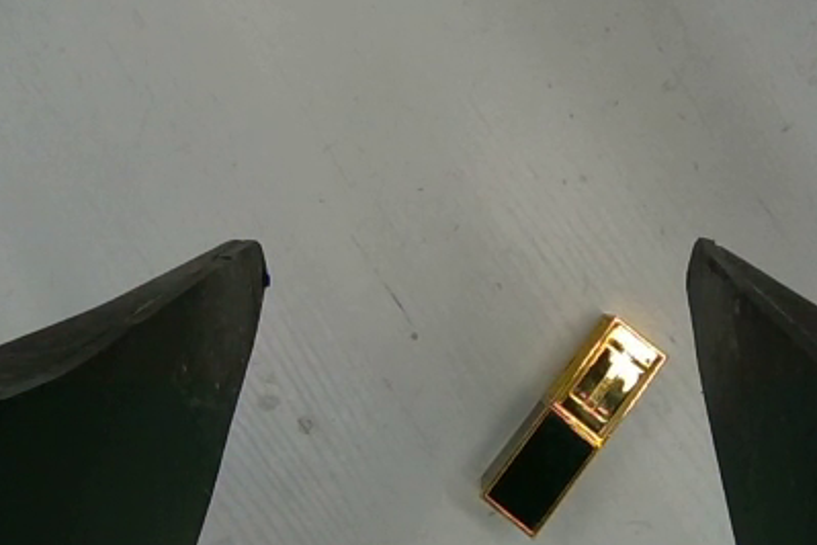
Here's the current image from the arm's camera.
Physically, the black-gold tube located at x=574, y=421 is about 75 mm in length.
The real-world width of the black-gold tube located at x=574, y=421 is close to 25 mm.
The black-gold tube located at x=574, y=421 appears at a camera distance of 264 mm.
